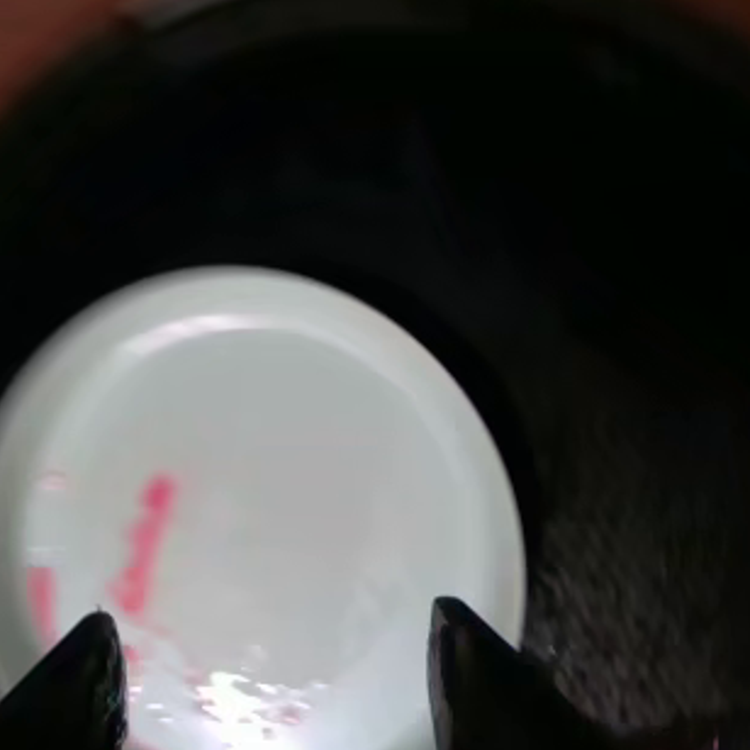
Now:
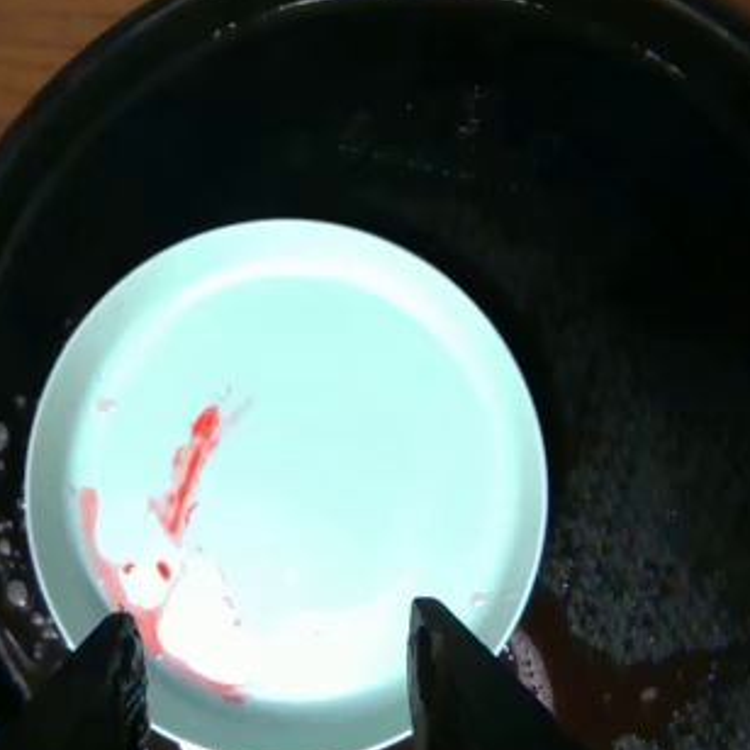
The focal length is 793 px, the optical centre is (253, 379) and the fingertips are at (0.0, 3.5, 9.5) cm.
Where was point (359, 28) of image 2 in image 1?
[290, 67]
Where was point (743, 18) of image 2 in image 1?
[702, 22]
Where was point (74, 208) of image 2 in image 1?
[4, 264]
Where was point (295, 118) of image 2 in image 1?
[225, 160]
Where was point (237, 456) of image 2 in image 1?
[192, 527]
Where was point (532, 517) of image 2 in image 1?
[509, 577]
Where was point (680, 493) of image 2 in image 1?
[668, 545]
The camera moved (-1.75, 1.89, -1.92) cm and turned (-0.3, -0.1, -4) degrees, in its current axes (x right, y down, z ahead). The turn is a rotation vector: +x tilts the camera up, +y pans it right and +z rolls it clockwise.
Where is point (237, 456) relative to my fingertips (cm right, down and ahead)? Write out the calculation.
Same point in image 1: (192, 527)
Lens distortion: small
Without the rotation = (192, 527) rotated by (0.3, 0.1, 4) degrees = (183, 518)
Parallax in y = 518 - 456 = 62 px
Pixels from centre = 518 - 379 = 139 px
Depth = (focal length * move down - pixels from centre * move ahead) / parallax = (793 * 1.89 - 139 * (-1.92)) / 62 = (1498.77 - (-266.88)) / 62 = 1765.65 / 62 = 28.5 cm
Right of the camera = (x - centre x) * depth / focal length = (237 - 253) * 28.5 / 793 = -0.6 cm
Down from the camera = (y - centre y) * depth / focal length = (456 - 379) * 28.5 / 793 = 2.8 cm
Offset = (right, down, depth) - fingertips = (-0.6, 2.8, 28.5) - (0.0, 3.5, 9.5) = (-0.6, -0.7, 19.0) cm
Would the fingertips close on that exact spot? no
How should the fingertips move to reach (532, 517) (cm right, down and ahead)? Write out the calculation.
Same point in image 1: (509, 577)
Lens distortion: small
Without the rotation = (509, 577) rotated by (0.3, 0.1, 4) degrees = (496, 590)
Parallax in y = 590 - 517 = 73 px
Pixels from centre = 590 - 379 = 211 px
Depth = (focal length * move down - pixels from centre * move ahead) / parallax = (793 * 1.89 - 211 * (-1.92)) / 73 = (1498.77 - (-405.12)) / 73 = 1903.89 / 73 = 26.1 cm
Right of the camera = (x - centre x) * depth / focal length = (532 - 253) * 26.1 / 793 = 9.2 cm
Down from the camera = (y - centre y) * depth / focal length = (517 - 379) * 26.1 / 793 = 4.5 cm
Offset = (right, down, depth) - fingertips = (9.2, 4.5, 26.1) - (0.0, 3.5, 9.5) = (9.2, 1.0, 16.6) cm
Would the fingertips close on that exact spot? no
